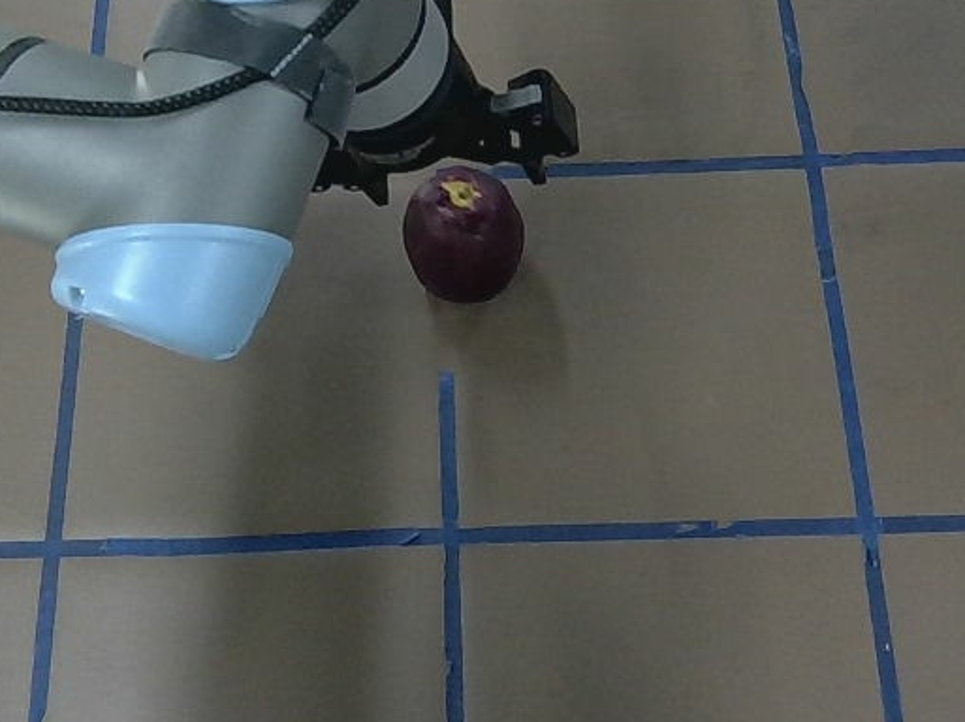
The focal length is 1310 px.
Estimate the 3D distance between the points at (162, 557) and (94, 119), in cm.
41.7
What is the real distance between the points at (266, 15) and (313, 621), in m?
0.439
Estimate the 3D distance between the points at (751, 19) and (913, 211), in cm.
17.3
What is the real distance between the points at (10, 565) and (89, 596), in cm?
5.6
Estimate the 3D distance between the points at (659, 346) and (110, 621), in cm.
37.3
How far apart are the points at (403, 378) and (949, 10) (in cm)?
45.7
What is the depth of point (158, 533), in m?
0.798
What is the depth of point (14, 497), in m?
0.810
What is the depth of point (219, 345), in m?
0.465
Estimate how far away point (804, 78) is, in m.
0.900
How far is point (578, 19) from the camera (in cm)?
93.1
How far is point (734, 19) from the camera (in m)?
0.923
